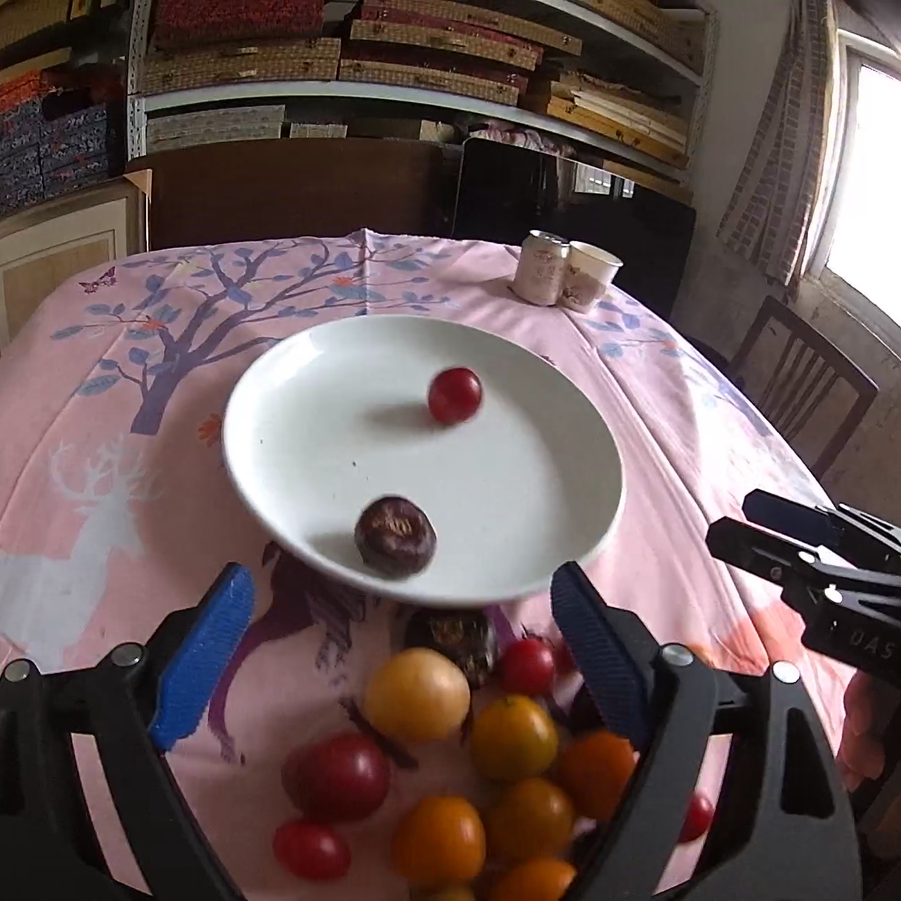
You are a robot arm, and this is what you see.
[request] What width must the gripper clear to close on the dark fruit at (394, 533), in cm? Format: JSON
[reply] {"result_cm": 3.8}
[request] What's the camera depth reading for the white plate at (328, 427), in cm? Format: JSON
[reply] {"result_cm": 28.3}
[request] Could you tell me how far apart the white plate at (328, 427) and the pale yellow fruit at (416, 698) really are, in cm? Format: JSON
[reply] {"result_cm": 18.7}
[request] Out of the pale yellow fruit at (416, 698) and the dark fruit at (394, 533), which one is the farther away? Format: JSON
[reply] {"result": "dark fruit"}
